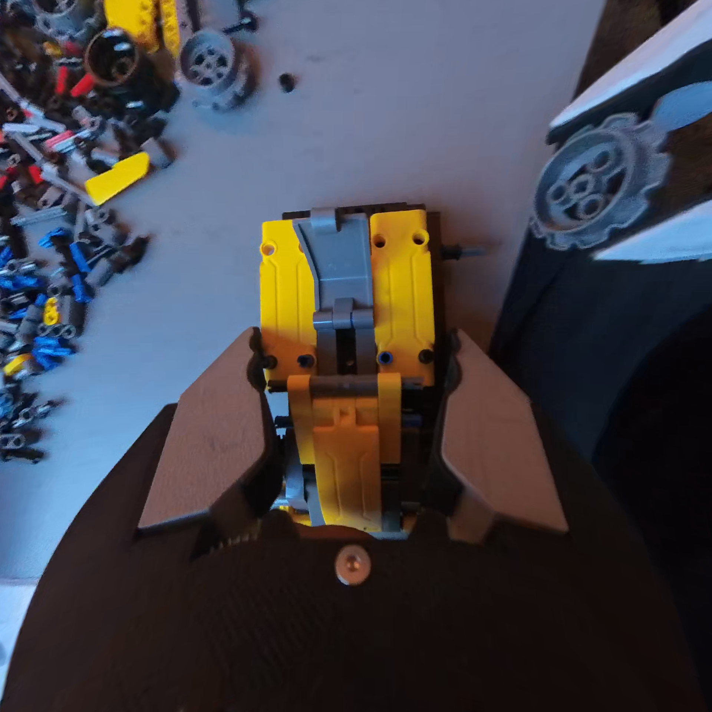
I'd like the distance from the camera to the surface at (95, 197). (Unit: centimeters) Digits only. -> 16.5
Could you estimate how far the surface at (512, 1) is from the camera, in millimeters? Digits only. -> 152
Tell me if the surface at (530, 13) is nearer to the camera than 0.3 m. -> Yes.
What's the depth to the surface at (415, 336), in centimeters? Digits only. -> 12.1
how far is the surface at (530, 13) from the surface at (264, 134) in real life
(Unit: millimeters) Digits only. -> 148
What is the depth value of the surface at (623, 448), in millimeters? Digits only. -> 204
